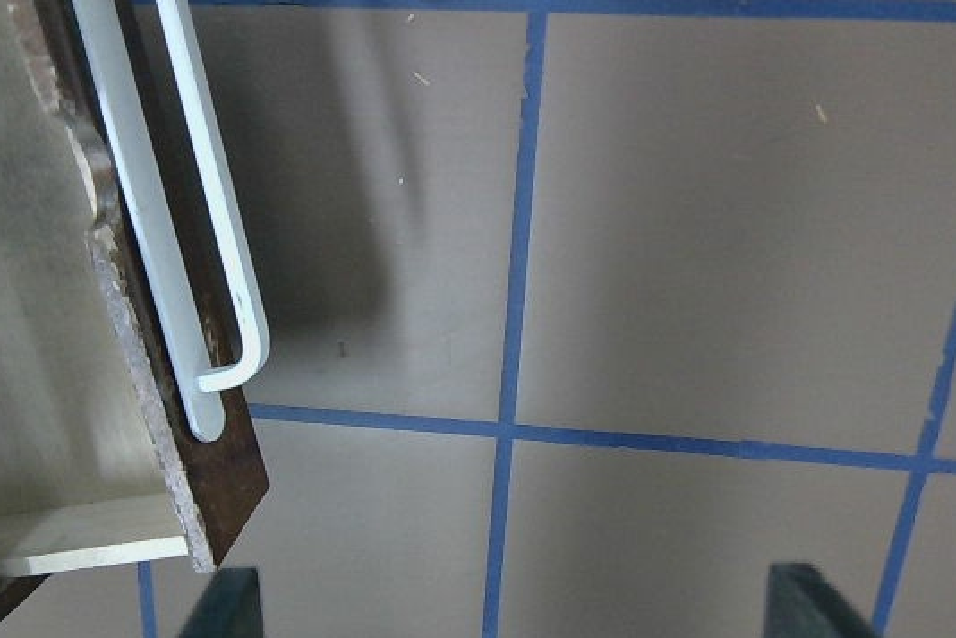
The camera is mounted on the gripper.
**Question:** Give the two-axis move, ignoring depth, that centers the gripper on the white handle at 176,20. Give it in cm. A rough figure will do.
**Answer:** left 11 and up 14

**Question:** Along the approach direction, how far is the white handle at 176,20 past the fingertips (cm)? A rough figure will do.
**Answer:** 17

